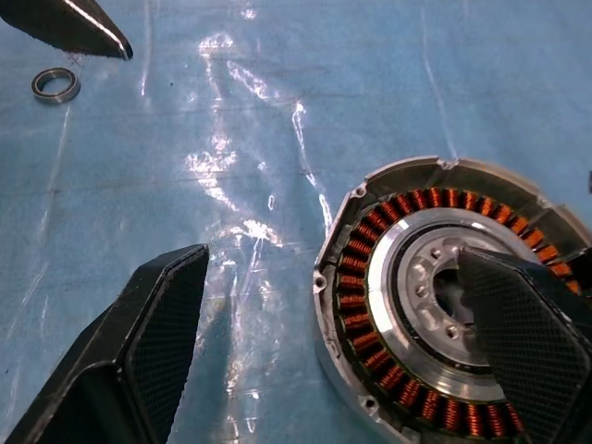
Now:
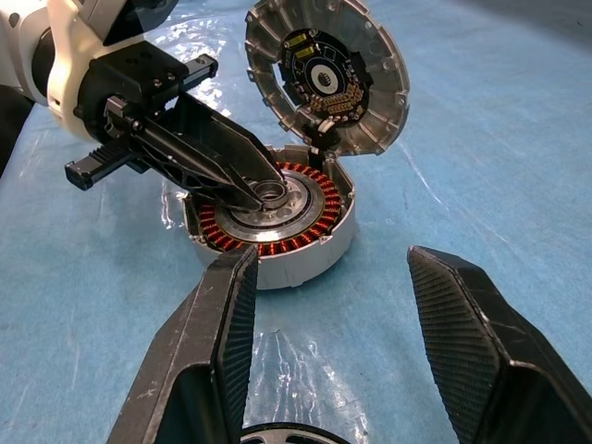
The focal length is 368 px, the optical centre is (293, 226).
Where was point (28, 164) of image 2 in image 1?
out of view
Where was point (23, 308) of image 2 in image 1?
out of view
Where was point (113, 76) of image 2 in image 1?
out of view
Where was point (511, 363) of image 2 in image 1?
on the gripper
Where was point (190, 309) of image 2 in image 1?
on the gripper
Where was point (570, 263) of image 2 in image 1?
out of view
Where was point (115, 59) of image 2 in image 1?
out of view
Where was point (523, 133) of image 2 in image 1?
out of view
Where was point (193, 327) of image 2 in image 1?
on the gripper
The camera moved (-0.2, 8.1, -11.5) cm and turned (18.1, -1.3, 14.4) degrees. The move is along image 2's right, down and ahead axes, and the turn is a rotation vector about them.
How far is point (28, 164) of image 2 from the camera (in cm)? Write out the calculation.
Same point in image 1: out of view, so can't triangulate
Depth ≈ 31.2 cm
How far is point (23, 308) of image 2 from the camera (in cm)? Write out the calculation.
Same point in image 1: out of view, so can't triangulate
Depth ≈ 20.2 cm
